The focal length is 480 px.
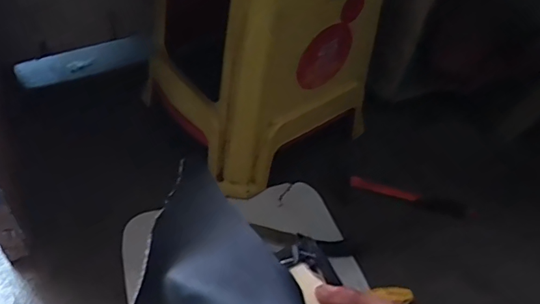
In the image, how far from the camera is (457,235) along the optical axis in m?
0.929

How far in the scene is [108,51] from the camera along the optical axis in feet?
3.615

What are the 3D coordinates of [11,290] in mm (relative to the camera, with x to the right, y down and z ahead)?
(-420, 226, 739)

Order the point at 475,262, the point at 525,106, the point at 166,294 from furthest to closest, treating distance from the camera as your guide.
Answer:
the point at 525,106 → the point at 475,262 → the point at 166,294

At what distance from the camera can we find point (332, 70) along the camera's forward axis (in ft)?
2.695

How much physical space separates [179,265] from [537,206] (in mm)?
895

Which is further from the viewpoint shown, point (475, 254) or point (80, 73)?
point (80, 73)

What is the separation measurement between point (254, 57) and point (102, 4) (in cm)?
45.1

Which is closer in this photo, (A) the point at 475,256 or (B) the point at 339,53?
(B) the point at 339,53

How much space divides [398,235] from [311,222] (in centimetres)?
15.6

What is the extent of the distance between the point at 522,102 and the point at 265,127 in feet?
2.966

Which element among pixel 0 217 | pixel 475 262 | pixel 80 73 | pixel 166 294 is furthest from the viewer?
pixel 80 73

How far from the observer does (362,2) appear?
751mm

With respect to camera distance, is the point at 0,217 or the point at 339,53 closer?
the point at 0,217

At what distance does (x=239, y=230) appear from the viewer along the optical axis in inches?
13.41

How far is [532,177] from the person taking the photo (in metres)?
1.039

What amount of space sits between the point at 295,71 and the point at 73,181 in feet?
1.632

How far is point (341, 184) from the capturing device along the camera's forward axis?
0.923 meters

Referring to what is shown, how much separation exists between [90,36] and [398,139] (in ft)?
2.314

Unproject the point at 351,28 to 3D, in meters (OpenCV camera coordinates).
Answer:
(0.126, -0.197, 0.781)

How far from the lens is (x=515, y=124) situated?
1486mm

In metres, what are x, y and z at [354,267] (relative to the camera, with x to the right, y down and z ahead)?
(0.139, 0.194, 0.857)

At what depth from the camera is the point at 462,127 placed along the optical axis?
3.625 feet
